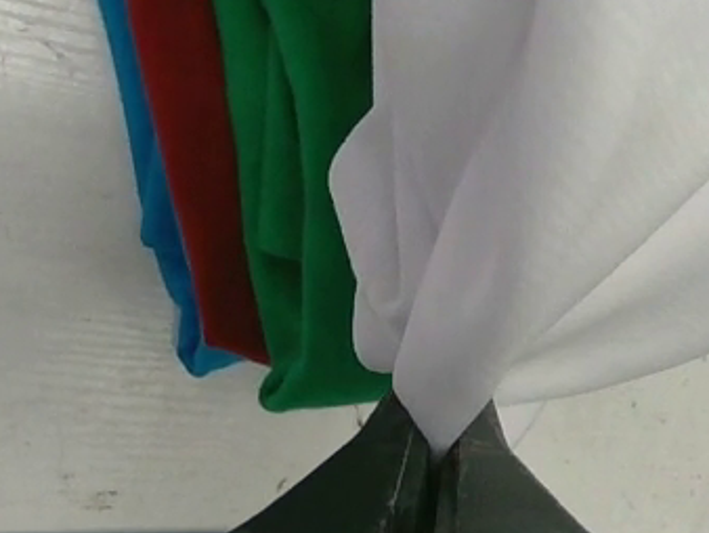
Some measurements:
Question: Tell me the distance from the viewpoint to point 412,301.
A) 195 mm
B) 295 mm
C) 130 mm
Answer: C

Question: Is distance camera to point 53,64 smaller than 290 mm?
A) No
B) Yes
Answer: B

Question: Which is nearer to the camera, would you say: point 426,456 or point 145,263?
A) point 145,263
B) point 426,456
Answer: B

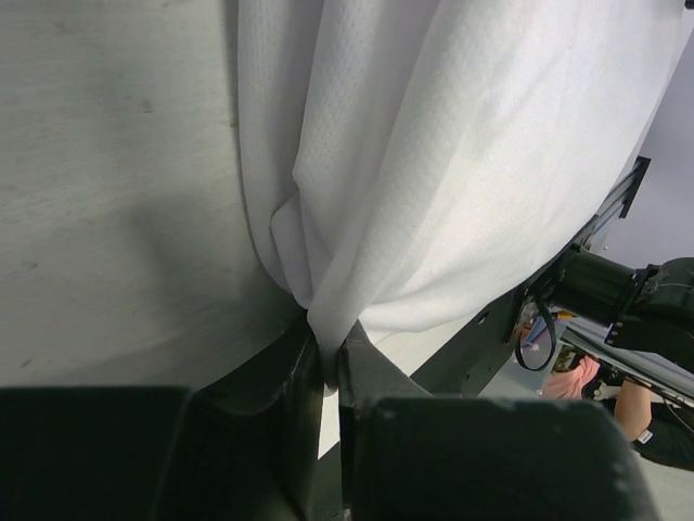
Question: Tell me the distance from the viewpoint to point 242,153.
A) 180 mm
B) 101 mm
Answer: B

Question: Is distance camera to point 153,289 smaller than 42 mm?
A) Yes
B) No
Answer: B

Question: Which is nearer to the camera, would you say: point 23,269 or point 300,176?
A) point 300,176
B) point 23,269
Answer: B

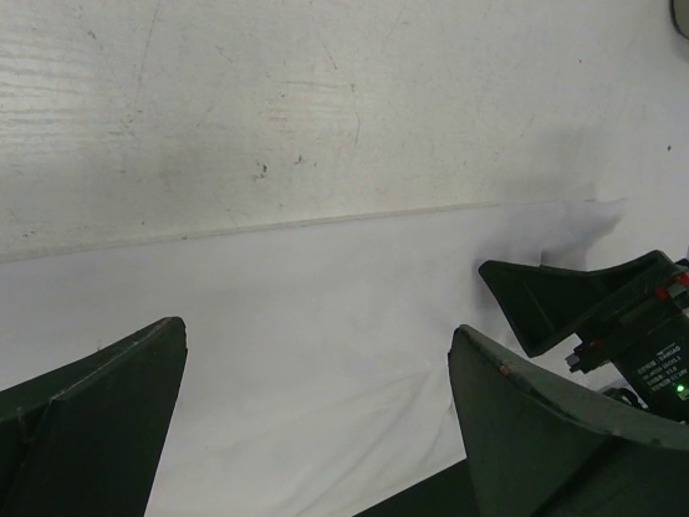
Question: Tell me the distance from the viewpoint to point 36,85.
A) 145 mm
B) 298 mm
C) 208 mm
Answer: C

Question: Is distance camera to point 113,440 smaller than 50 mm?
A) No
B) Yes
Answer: A

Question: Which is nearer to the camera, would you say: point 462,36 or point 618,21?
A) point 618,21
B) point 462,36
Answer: B

